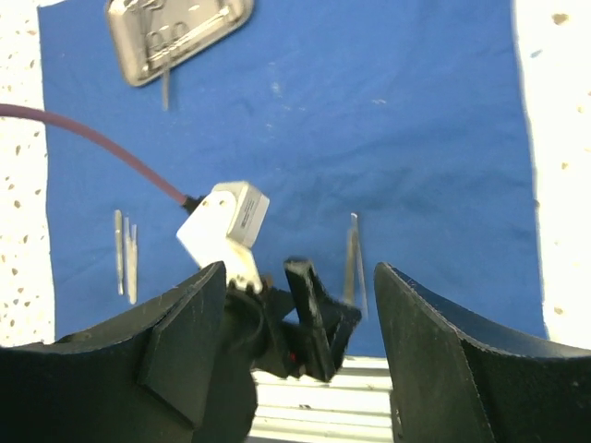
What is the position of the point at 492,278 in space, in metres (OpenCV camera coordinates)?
(0.206, 0.055, 0.391)

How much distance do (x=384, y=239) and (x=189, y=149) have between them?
0.311 meters

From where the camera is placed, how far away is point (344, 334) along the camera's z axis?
30.9 cm

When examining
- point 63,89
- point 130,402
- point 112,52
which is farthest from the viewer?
point 63,89

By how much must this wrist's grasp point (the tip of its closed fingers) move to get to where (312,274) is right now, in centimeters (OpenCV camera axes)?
(0.8, 1.5, 10.5)

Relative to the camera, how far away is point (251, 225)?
0.251 meters

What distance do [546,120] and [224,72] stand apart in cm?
40.8

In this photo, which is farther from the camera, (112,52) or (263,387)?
(112,52)

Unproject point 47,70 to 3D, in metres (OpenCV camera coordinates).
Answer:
(-0.460, -0.282, 0.646)

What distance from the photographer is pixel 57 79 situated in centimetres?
63.6

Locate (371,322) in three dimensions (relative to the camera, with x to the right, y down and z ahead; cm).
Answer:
(8.3, 11.5, 43.8)

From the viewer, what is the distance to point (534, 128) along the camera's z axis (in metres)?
0.384

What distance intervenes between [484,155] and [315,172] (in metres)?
0.194

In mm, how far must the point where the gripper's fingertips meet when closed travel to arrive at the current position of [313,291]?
110

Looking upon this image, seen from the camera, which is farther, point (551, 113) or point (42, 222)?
point (42, 222)

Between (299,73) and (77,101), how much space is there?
0.411 m

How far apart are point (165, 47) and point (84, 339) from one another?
589 mm

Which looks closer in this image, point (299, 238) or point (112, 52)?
point (299, 238)

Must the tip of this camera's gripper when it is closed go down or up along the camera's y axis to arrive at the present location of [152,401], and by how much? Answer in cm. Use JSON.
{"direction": "down", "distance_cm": 2.0}

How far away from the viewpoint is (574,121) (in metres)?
0.372

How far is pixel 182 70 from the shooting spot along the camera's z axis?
1.779 feet

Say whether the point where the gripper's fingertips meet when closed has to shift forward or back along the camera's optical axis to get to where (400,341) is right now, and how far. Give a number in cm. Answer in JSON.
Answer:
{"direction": "back", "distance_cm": 3.9}

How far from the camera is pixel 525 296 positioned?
14.92 inches

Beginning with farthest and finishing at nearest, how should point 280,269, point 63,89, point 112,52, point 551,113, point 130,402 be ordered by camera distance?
point 63,89, point 112,52, point 280,269, point 551,113, point 130,402

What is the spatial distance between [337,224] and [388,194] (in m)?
0.072

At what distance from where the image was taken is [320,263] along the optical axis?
1.516 ft

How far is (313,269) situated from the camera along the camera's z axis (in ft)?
0.827
